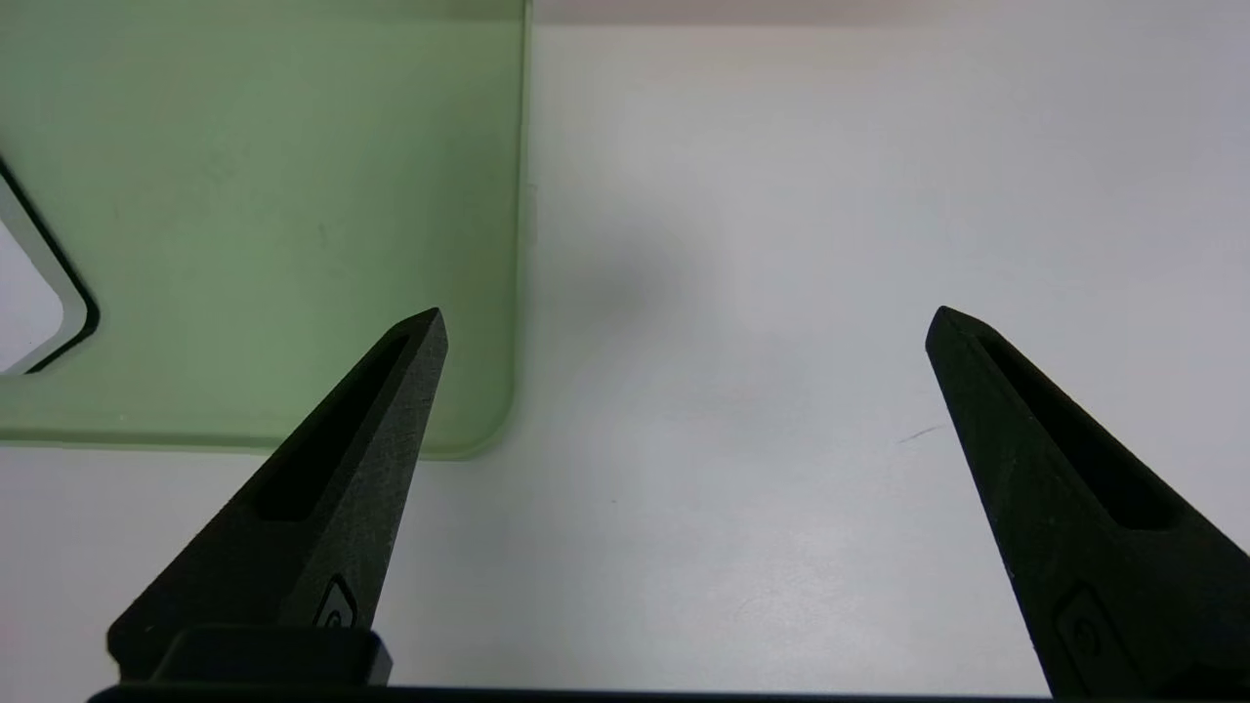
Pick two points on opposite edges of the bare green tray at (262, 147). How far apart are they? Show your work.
True span: about 25.1 cm
Edges: (48, 228), (520, 228)
Span in the image = 520 - 48 = 472 px
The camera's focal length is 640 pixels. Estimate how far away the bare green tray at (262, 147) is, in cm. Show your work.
Depth = focal length * true span / span in the image = 640 * 25.1 / 472 = 34.0 cm
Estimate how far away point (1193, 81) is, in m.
0.32
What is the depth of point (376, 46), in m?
0.33
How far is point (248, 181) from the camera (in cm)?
32.9
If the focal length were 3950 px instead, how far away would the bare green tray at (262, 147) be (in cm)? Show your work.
Depth = focal length * true span / span in the image = 3950 * 25.1 / 472 = 210.1 cm
